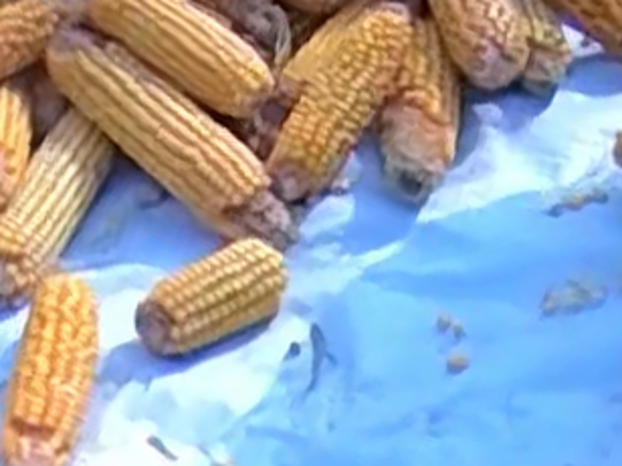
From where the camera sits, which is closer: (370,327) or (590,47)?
(370,327)

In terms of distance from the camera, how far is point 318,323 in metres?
0.773

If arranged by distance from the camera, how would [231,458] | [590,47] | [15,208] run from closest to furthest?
[231,458]
[15,208]
[590,47]

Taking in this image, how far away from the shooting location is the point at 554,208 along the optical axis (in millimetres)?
801

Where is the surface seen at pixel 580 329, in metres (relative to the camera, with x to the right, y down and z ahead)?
(0.148, 0.053, 0.744)

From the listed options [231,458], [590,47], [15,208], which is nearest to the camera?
[231,458]

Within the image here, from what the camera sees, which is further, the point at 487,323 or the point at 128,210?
the point at 128,210

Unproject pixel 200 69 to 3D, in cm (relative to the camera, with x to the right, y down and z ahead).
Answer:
(-6.8, -10.2, 83.6)

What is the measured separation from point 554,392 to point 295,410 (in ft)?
0.450

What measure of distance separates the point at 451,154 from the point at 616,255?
11.8cm

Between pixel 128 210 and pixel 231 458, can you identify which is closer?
pixel 231 458

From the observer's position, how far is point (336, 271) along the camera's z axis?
0.792 meters

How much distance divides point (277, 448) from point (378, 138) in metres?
0.222

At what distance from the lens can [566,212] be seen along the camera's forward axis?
0.796 m

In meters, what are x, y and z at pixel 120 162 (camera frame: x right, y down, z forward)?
(-0.123, -0.046, 0.868)

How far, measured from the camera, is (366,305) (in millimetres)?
775

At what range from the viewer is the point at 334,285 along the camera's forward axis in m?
0.787

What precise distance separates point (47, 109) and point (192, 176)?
130 millimetres

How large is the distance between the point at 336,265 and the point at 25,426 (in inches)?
8.00

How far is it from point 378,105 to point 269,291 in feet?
0.509

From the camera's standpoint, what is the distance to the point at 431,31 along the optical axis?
34.28 inches

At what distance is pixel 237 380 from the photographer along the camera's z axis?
753 mm

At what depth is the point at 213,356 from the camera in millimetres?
764
